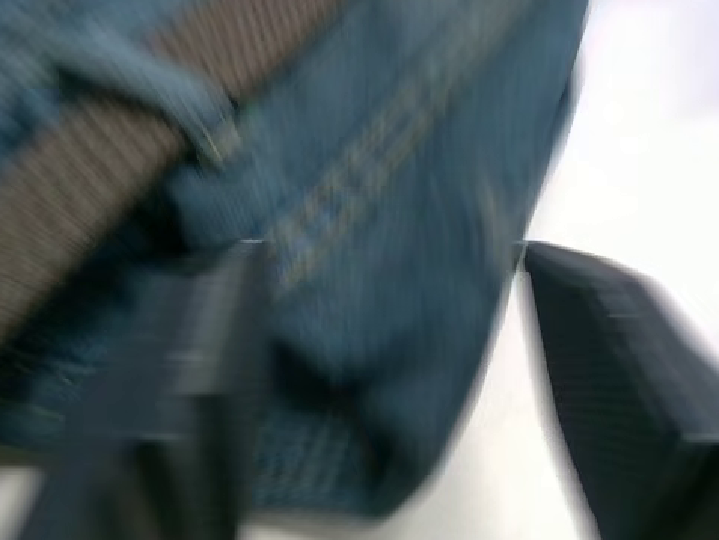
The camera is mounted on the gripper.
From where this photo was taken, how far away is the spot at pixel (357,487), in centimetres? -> The camera is 10.7 centimetres from the spot at pixel (357,487).
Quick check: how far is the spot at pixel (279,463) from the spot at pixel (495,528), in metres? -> Estimated: 0.046 metres.
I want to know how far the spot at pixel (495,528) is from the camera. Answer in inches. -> Its depth is about 4.7 inches.
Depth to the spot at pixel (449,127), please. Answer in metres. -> About 0.128 metres from the camera.
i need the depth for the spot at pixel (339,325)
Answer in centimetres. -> Maybe 10.6 centimetres.
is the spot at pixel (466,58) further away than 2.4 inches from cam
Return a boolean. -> True
